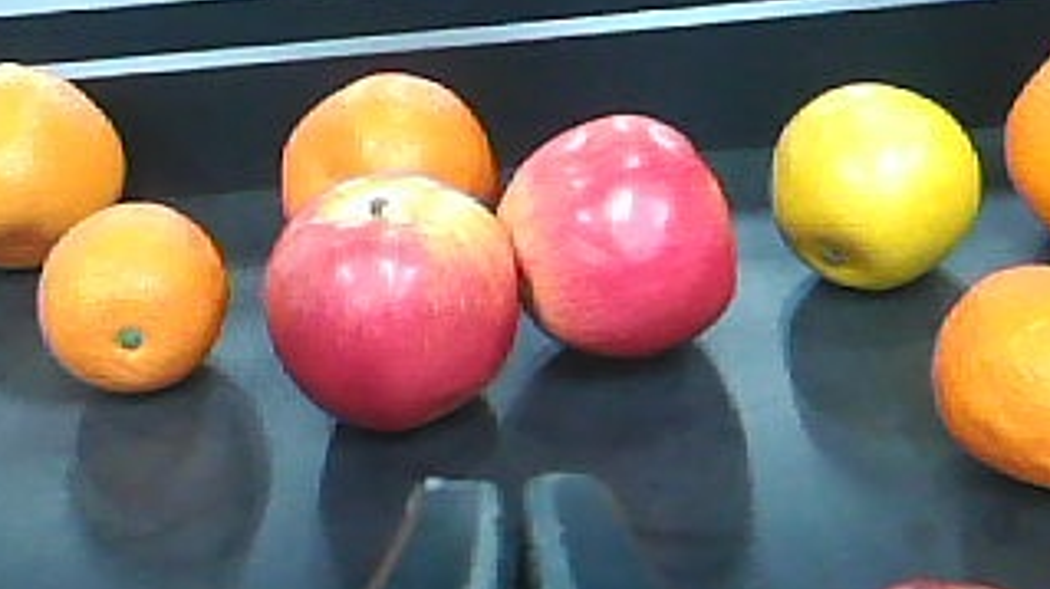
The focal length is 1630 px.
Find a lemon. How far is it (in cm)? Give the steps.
Pixel: (877, 172)
Opposite edges: (771, 185), (979, 185)
Apparent size = 979 - 771 = 208 px
True size ≈ 8.0 cm
Distance = focal length × true size / apparent size = 1630 × 8.0 / 208 = 62.7 cm
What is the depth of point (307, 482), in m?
0.589
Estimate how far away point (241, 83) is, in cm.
79.4
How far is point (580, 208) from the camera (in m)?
0.598
